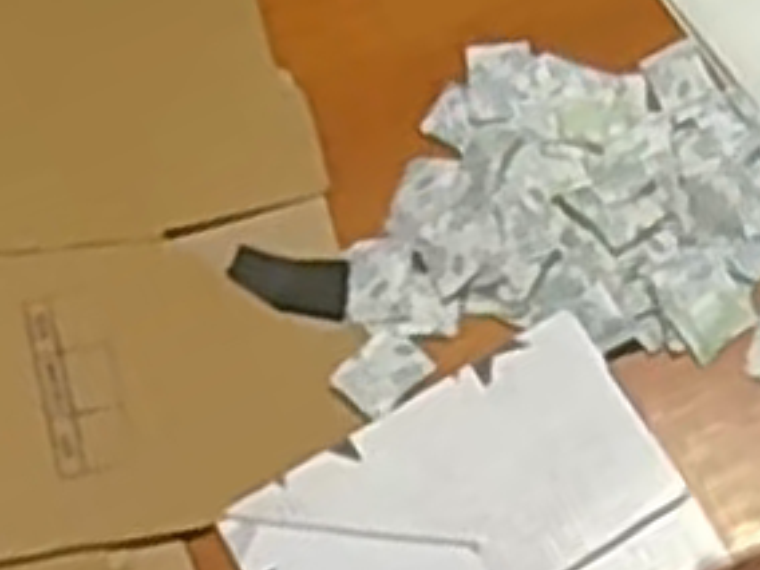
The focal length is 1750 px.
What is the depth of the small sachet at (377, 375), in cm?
74.6
